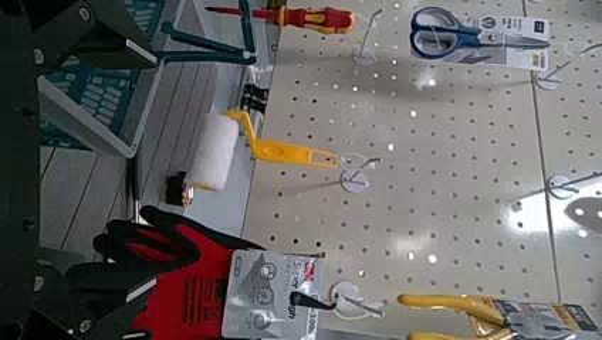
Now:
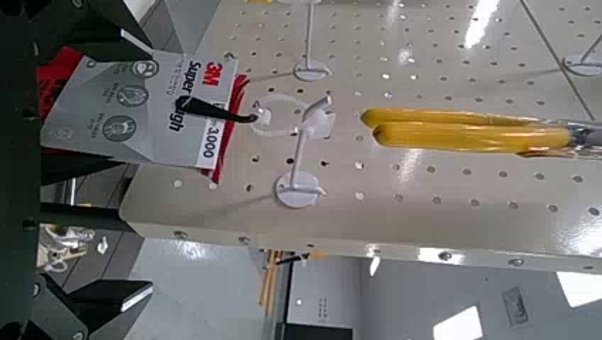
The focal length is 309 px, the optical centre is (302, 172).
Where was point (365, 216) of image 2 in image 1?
[387, 317]
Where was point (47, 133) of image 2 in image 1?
[225, 330]
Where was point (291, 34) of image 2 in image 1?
[337, 133]
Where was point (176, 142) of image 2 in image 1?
[293, 326]
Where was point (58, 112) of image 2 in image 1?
[228, 314]
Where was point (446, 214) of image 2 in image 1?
[437, 319]
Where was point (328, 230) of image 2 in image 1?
[364, 327]
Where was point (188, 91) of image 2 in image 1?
[295, 287]
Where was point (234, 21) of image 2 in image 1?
[288, 111]
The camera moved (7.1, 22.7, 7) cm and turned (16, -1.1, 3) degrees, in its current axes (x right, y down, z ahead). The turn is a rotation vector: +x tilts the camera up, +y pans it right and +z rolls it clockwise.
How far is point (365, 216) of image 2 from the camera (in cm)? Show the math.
In image 1: (387, 317)
Lens distortion: small
Corrected for the turn = (387, 317) rotated by (-16, 1.1, -3) degrees = (423, 437)
Parallax in y = 437 - 216 = 221 px
Pixels from centre = 437 - 172 = 265 px
Depth = (focal length * move down - pixels from centre * move ahead) / parallax = (309 * 22.7 - 265 * 7) / 221 = (7014.3 - 1855) / 221 = 5159.3 / 221 = 23.3 cm
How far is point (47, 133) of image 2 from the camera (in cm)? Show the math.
In image 1: (225, 330)
Lens distortion: small
Corrected for the turn = (225, 330) rotated by (-16, 1.1, -3) degrees = (228, 465)
Parallax in y = 465 - 133 = 332 px
Pixels from centre = 465 - 172 = 293 px
Depth = (focal length * move down - pixels from centre * move ahead) / parallax = (309 * 22.7 - 293 * 7) / 332 = (7014.3 - 2051) / 332 = 4963.3 / 332 = 14.9 cm
